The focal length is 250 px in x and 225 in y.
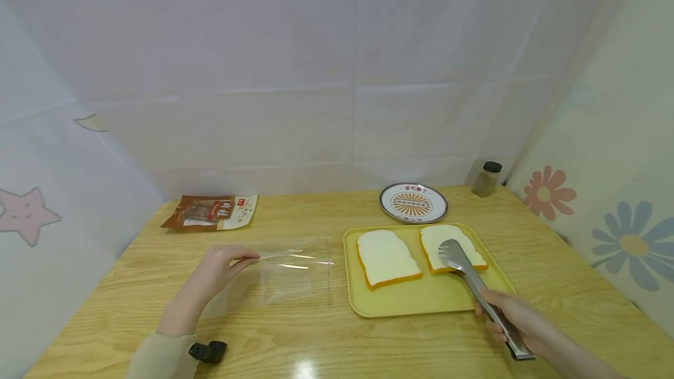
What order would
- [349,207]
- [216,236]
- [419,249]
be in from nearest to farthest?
[419,249], [216,236], [349,207]

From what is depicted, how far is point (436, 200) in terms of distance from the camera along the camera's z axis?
674 millimetres

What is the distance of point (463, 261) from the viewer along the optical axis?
46.9cm

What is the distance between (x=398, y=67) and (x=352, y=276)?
462 mm

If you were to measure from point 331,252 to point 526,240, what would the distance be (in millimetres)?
446

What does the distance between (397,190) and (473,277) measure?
0.33 metres

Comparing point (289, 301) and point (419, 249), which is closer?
point (289, 301)

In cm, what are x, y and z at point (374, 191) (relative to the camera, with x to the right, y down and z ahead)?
(8.6, 0.6, 72.7)

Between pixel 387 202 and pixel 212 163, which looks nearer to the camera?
pixel 212 163

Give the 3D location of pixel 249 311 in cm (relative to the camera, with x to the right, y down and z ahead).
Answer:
(-16.7, 23.6, 43.6)

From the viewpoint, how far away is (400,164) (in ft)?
2.25

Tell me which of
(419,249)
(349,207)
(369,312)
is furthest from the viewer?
(349,207)

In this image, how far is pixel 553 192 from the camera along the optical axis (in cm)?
59.3

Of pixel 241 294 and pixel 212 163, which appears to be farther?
pixel 212 163

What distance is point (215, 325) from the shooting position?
41.6 centimetres

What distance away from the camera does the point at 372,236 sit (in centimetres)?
55.5

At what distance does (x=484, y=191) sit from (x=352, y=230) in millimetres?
410

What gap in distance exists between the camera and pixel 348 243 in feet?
1.78

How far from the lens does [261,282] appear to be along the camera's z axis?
478 mm

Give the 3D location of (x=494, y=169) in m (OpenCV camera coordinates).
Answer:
(0.397, -0.059, 0.665)

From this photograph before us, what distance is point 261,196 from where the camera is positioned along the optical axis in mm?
697

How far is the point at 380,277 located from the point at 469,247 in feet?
0.67

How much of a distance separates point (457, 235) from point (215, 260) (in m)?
0.47
